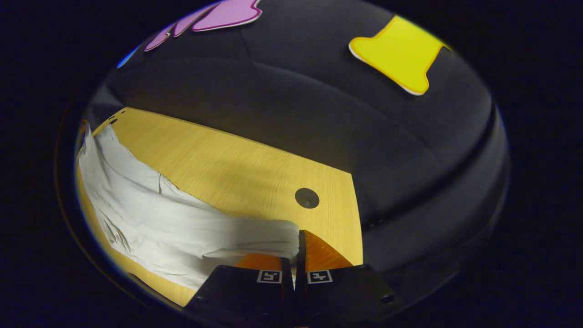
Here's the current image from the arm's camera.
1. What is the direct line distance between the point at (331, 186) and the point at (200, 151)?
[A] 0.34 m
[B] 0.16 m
A
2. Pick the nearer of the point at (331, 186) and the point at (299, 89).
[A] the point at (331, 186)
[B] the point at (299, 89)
B
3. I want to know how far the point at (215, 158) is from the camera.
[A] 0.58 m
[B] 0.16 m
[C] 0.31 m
C
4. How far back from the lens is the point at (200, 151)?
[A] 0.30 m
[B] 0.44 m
A
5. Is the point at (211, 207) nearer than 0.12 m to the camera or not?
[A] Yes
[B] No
B
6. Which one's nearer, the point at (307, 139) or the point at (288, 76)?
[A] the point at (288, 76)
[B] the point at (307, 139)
A
